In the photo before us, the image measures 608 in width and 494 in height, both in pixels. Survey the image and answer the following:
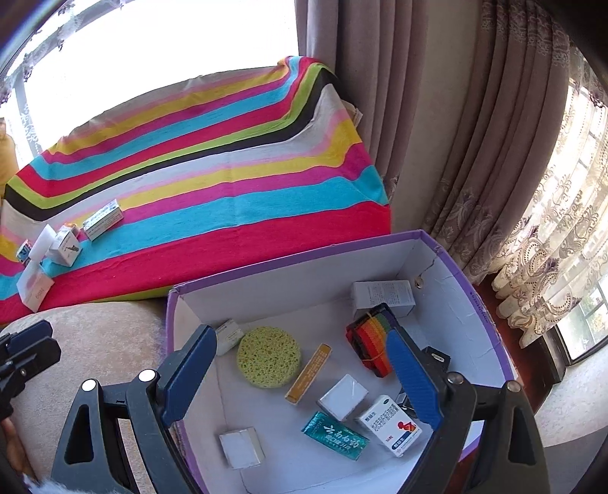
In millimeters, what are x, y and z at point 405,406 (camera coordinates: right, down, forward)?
(116, 156, 202)

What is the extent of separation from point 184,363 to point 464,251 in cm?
95.3

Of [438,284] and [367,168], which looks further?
[367,168]

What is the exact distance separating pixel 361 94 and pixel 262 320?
1.499 feet

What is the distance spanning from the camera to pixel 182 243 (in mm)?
252

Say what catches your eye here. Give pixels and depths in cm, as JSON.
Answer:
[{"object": "rainbow-striped strap roll", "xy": [371, 344], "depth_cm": 24.4}, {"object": "purple-rimmed white cardboard box", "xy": [448, 266], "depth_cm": 23.1}, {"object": "round yellow sponge", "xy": [269, 357], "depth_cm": 26.1}]

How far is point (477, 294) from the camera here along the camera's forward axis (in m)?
0.20

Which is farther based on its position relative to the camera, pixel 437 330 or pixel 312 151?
pixel 312 151

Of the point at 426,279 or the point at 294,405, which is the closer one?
the point at 294,405

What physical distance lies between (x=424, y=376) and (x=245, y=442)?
20.2cm

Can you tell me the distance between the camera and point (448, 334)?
0.793ft

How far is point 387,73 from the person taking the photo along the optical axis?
0.36m

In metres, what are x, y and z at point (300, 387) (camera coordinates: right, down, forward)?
(0.002, 0.132, 0.226)

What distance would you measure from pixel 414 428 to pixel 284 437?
0.14 metres

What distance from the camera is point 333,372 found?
261 mm

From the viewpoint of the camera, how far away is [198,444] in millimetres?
138

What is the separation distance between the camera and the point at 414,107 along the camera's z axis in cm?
44.1

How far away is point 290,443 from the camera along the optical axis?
20.8cm
